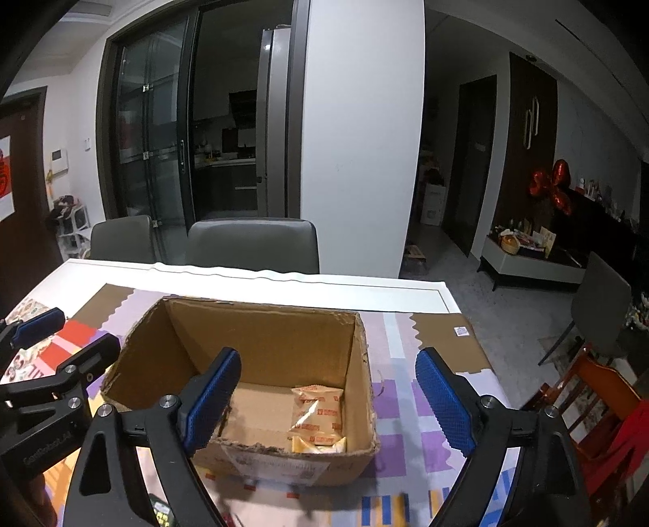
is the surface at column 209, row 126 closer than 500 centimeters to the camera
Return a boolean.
true
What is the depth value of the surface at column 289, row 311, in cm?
25.2 centimeters
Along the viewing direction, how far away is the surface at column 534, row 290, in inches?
77.8 inches
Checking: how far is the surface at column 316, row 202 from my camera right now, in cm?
127.8 centimeters
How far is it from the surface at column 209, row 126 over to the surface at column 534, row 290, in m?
4.727 meters
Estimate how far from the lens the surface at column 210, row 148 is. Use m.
3.139 meters
